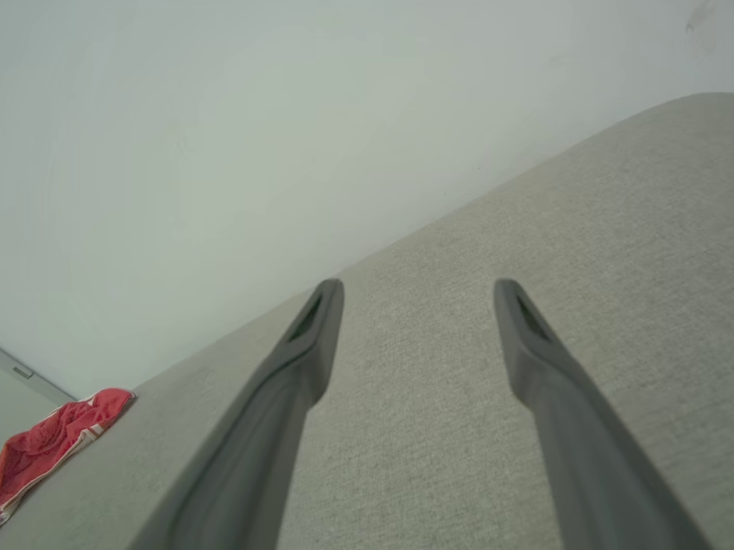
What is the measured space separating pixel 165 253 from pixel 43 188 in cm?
21.1

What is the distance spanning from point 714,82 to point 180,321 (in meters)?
1.00

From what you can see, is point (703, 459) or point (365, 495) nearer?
point (703, 459)

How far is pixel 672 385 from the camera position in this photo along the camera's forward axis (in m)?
0.17

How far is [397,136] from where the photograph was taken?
580mm

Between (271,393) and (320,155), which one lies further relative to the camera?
(320,155)

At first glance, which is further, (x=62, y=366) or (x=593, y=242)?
(x=62, y=366)

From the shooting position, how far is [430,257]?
0.39 metres

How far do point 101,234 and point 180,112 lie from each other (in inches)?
10.91

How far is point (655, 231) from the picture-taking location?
239mm

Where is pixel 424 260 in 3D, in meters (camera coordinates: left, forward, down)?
(-0.060, 0.393, -0.015)

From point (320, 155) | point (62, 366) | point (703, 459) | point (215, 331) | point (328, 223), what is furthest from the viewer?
point (62, 366)

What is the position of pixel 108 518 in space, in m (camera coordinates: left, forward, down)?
(0.233, 0.368, 0.221)

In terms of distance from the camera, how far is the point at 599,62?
502mm

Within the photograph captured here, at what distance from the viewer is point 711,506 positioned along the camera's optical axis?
0.433ft

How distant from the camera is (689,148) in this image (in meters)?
0.29

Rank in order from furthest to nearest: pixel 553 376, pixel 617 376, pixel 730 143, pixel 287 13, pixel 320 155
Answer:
pixel 320 155 > pixel 287 13 > pixel 730 143 > pixel 617 376 > pixel 553 376

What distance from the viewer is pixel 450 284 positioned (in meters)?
0.33

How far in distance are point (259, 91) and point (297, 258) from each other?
0.27 meters

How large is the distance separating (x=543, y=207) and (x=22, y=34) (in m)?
0.74

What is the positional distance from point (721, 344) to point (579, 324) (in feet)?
0.23

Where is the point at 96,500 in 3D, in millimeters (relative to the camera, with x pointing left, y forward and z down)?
(270, 408, 226)

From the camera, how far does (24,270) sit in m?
0.77
